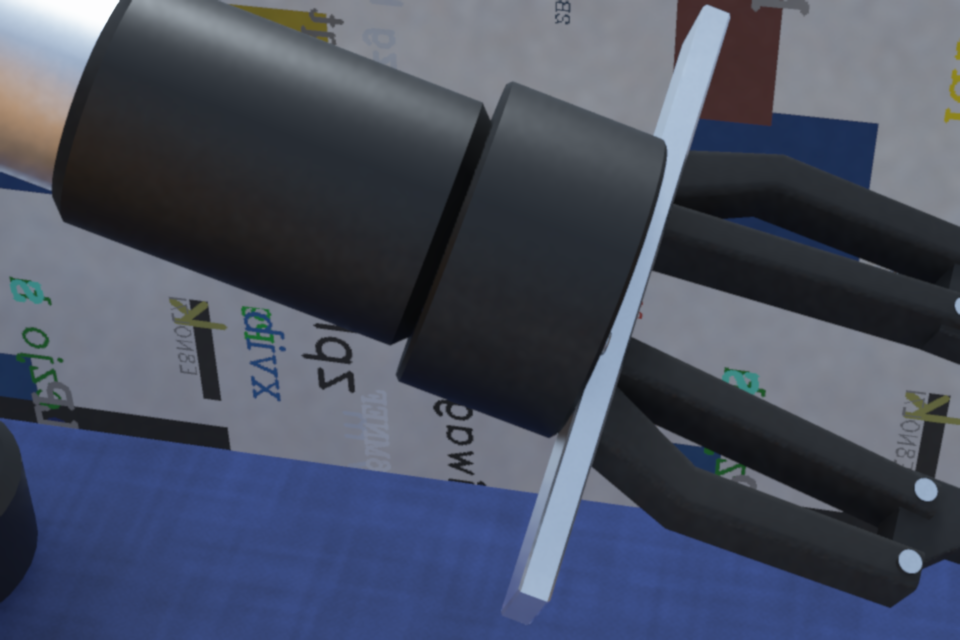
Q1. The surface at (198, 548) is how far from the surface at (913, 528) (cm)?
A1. 24.3 centimeters

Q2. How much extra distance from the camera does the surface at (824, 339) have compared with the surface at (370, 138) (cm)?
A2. 43.8 centimeters

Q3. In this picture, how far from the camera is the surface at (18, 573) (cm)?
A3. 52.7 centimeters

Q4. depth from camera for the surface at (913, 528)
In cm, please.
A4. 36.2 centimeters

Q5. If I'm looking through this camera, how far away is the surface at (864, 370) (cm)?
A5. 79.4 centimeters

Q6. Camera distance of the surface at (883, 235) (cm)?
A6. 38.8 centimeters

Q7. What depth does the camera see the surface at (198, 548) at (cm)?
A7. 54.3 centimeters

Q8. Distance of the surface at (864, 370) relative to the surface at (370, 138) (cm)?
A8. 48.2 centimeters

